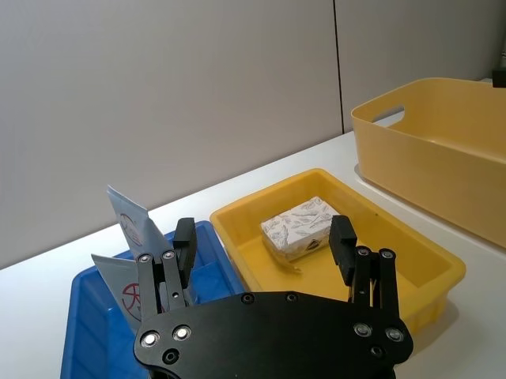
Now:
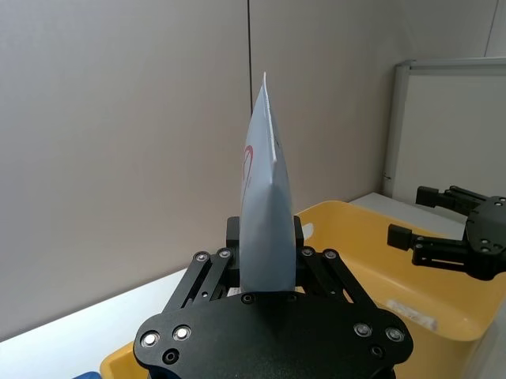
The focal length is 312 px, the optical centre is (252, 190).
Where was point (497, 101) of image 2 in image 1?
out of view
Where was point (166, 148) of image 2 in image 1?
[244, 39]
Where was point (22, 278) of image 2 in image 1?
[143, 163]
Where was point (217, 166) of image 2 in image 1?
[295, 55]
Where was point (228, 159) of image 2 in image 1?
[306, 46]
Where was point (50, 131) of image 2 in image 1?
[144, 29]
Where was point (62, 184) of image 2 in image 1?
[160, 80]
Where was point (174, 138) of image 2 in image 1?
[251, 27]
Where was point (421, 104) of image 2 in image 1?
out of view
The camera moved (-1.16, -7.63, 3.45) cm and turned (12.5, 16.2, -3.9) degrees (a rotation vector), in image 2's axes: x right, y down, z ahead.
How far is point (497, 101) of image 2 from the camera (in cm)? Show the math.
Match in image 1: out of view, so can't triangulate
Depth ≈ 67.4 cm
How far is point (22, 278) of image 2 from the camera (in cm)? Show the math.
Match in image 1: (143, 163)
Lens distortion: small
With the camera's turn undone = (143, 163) rotated by (-12.5, -16.2, 3.9) degrees = (29, 221)
Disparity in y = 221 - 278 = -57 px
Pixels from centre = 221 - 190 = 31 px
Depth = (focal length * move down - pixels from centre * move ahead) / disparity = (312 * (-7.63) - 31 * 3.45) / (-57) = (-2380.56 - 106.95) / (-57) = -2487.51 / (-57) = 43.6 cm
